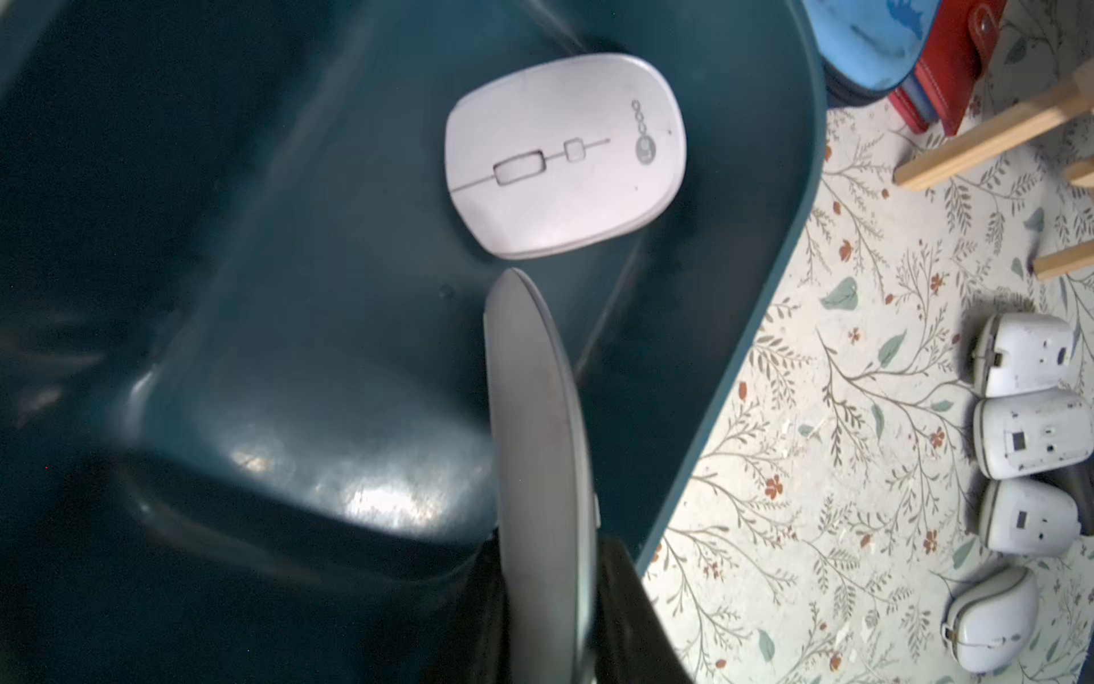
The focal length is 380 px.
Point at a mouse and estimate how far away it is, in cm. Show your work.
Position in the image: (564, 141)
Edges: (447, 186), (683, 122)
Apparent span = sqrt((683 - 447)**2 + (186 - 122)**2) = 245 px
Real span ~ 8.9 cm
Distance from the camera = focal length * real span / apparent span = 380 * 8.9 / 245 = 13.8 cm
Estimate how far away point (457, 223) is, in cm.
14.4
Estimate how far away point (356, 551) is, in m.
0.143
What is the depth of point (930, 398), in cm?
26.9
